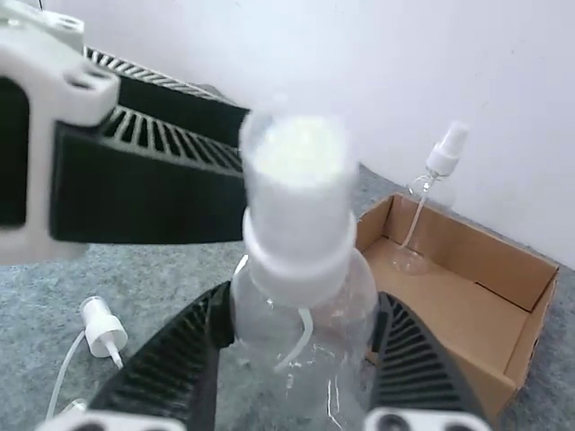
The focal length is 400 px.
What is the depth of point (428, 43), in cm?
44.5
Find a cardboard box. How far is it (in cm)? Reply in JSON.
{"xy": [483, 295], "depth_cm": 36.0}
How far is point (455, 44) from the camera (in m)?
0.428
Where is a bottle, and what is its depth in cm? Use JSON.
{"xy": [429, 189], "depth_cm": 34.7}
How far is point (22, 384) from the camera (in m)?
0.240
